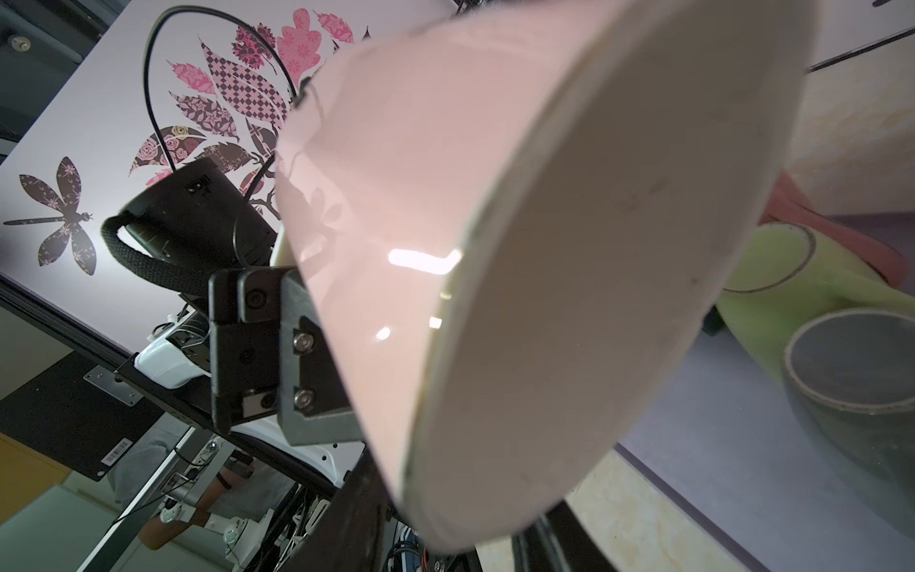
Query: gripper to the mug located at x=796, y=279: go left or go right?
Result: Right.
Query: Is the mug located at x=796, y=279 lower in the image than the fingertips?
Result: No.
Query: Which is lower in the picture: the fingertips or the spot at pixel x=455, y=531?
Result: The spot at pixel x=455, y=531 is lower in the picture.
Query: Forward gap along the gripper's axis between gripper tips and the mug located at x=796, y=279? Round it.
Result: 11 centimetres more.
